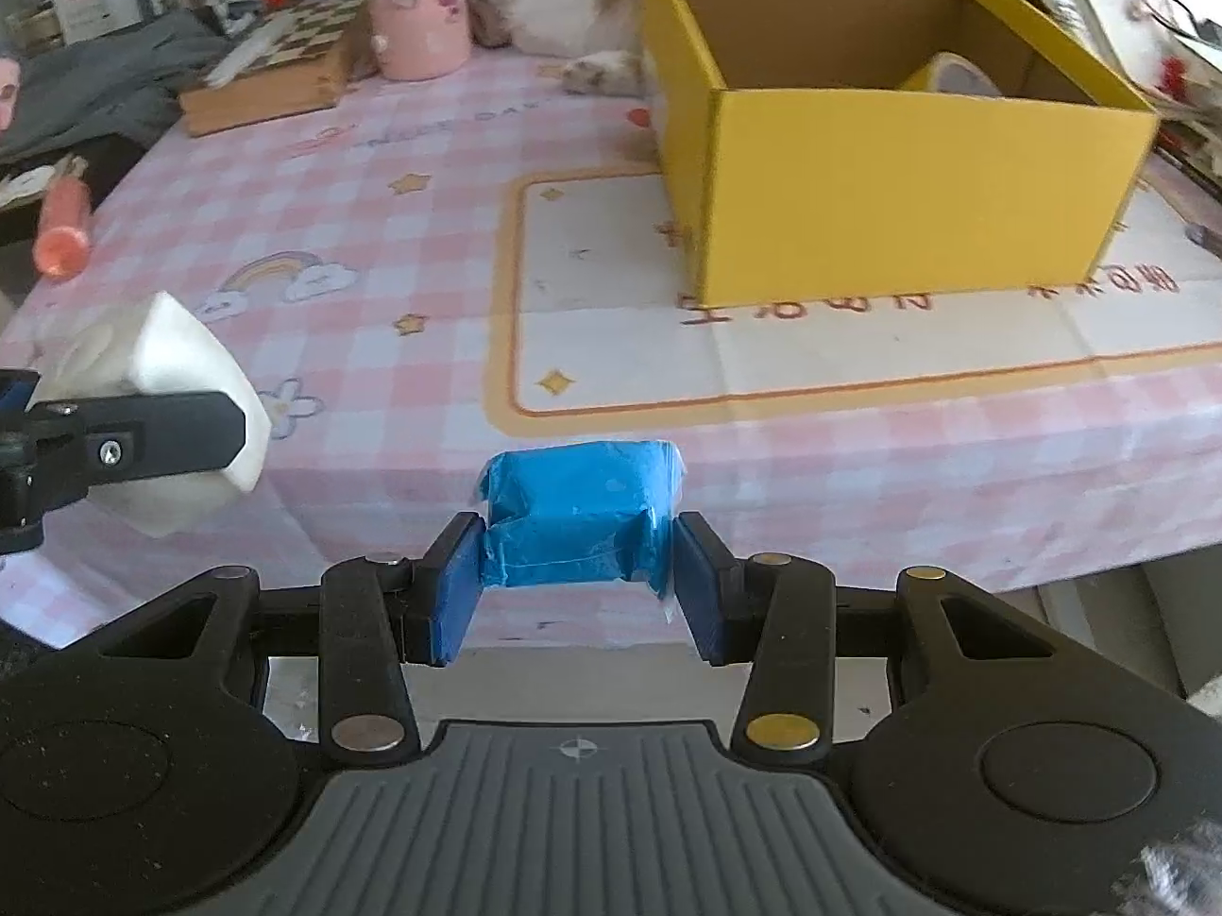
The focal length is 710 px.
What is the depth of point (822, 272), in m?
0.316
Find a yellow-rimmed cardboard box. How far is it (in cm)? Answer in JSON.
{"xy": [809, 180], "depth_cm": 27.6}
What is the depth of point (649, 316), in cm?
33.1
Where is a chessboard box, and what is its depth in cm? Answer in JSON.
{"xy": [311, 69], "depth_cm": 53.1}
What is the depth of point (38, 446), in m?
0.097
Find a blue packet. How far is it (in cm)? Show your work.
Pixel: (584, 513)
Edges: (488, 509), (671, 518)
Span in pixels = √((671 - 488)² + (518 - 509)²) = 183 px
True span ≈ 3.6 cm
Depth = focal length × true span / span in pixels = 710 × 3.6 / 183 = 14.0 cm
